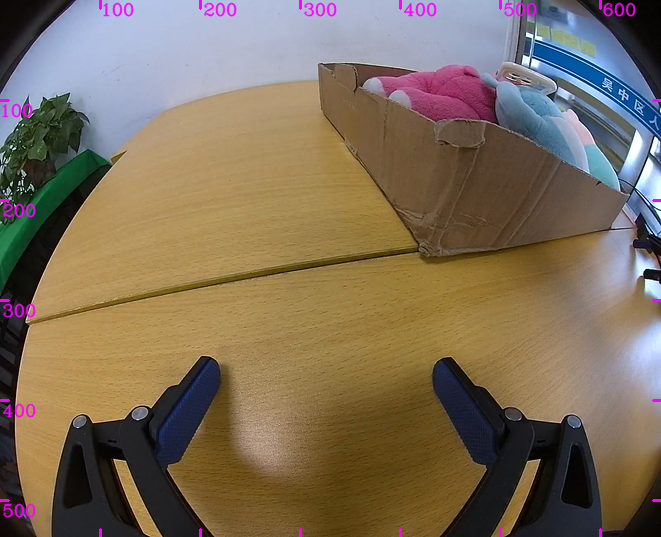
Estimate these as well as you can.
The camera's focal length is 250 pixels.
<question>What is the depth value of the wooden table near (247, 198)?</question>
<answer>approximately 18.9 cm</answer>
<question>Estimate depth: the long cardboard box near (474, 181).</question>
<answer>approximately 10.8 cm</answer>
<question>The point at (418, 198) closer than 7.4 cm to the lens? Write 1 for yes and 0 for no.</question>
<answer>0</answer>
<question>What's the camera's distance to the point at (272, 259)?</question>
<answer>approximately 15.1 cm</answer>
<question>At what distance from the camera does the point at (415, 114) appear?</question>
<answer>approximately 10.4 cm</answer>
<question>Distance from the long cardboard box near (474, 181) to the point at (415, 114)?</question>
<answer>approximately 4.7 cm</answer>
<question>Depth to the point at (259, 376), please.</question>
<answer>approximately 11.0 cm</answer>
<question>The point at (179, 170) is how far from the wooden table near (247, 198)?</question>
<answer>approximately 12.5 cm</answer>
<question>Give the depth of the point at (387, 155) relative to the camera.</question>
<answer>approximately 15.5 cm</answer>
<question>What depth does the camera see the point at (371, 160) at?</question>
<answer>approximately 18.9 cm</answer>
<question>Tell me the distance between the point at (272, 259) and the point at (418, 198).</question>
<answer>approximately 9.4 cm</answer>
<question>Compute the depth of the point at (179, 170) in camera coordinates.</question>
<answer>approximately 23.0 cm</answer>
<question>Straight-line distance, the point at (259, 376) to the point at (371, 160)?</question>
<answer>approximately 17.8 cm</answer>
